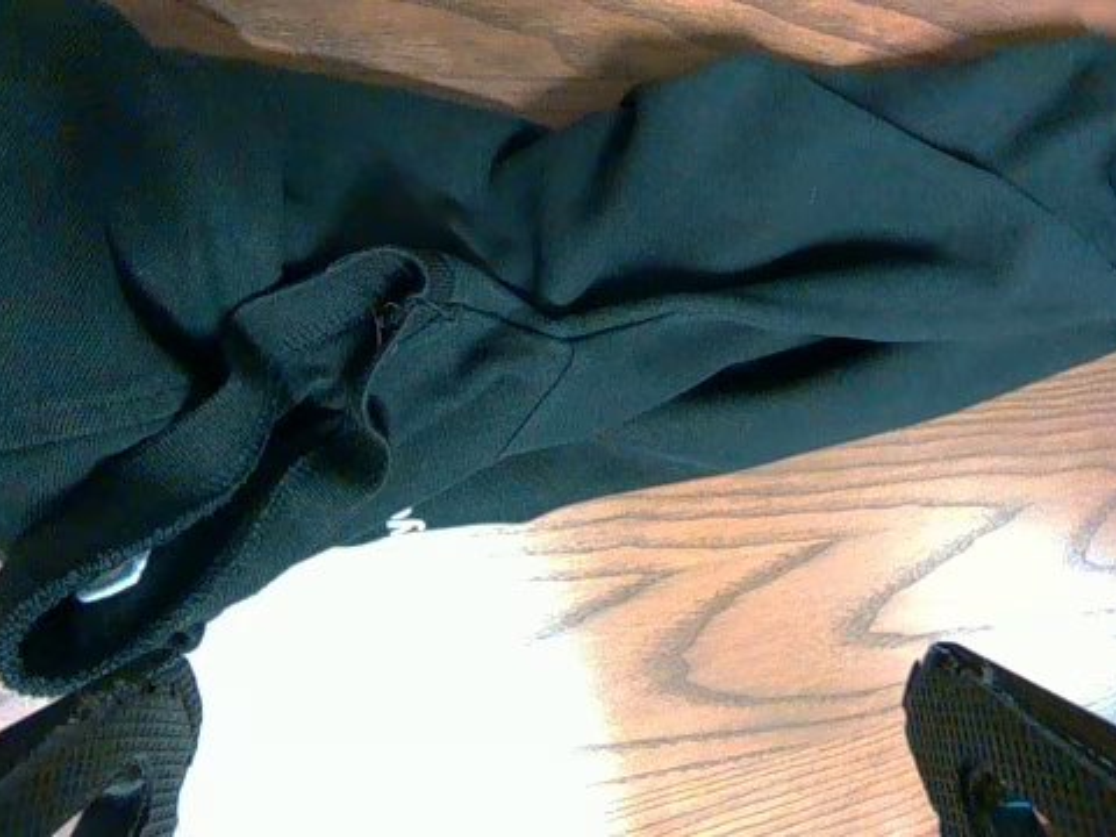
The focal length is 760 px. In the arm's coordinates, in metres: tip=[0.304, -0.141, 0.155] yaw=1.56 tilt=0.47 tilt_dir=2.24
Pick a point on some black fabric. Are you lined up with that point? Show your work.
Black fabric: pixel (235, 305)
Spot straight below the gripper: (387, 474)
Offset right in the image ≈ -0.035 m
Offset up in the image ≈ 0.046 m
Image right, in the arm's axes = (cos(yaw), sin(yaw)) = (cos(1.56), sin(1.56)) = (0.011, 1.000)
Image up, in the arm's axes = (-sin(yaw), cos(yaw)) = (-1.000, 0.011)
Move = offset right × image right + offset up × image up = -0.035 × (0.011, 1.000) + 0.046 × (-1.000, 0.011) = (-0.046, -0.034) m
Goal = tip + move = (0.304, -0.141) + (-0.046, -0.034) = (0.258, -0.175) m
Length of the move = √((-0.046)² + (-0.034)²) = 0.057 m
Lined up (within 0.02 m)? 0.057 ≥ 0.02, so no
